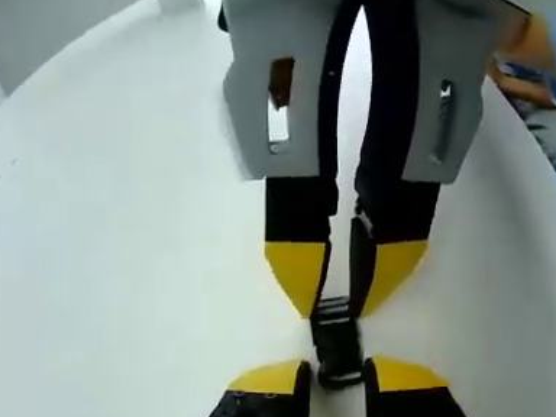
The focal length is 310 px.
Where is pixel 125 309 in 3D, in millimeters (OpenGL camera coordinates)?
(-88, -55, -152)

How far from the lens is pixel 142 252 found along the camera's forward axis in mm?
175

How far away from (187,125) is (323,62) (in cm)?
21.3

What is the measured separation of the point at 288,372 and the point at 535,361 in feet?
0.401

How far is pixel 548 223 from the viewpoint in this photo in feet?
0.463

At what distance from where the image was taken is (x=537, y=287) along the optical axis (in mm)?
119

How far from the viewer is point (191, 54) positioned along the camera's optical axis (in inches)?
14.92

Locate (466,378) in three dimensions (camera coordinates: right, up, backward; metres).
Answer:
(0.082, -0.077, -0.102)

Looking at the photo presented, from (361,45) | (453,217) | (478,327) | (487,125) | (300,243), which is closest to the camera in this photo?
(300,243)

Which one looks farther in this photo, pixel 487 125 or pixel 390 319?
pixel 487 125

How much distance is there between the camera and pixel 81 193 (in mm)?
223

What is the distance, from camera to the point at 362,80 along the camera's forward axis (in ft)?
0.880

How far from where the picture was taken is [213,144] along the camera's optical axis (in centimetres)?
23.0

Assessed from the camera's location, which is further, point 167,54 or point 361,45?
point 167,54

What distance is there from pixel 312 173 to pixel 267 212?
0.018m

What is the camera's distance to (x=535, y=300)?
0.115m

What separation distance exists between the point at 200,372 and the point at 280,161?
0.108m

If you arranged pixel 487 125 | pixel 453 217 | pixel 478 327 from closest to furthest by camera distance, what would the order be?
pixel 478 327 < pixel 453 217 < pixel 487 125

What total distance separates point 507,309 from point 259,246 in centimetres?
13.7

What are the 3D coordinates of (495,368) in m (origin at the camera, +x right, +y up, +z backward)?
(0.098, -0.075, -0.101)

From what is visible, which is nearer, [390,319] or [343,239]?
[390,319]

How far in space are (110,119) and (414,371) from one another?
350 mm

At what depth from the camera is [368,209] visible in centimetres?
9.6
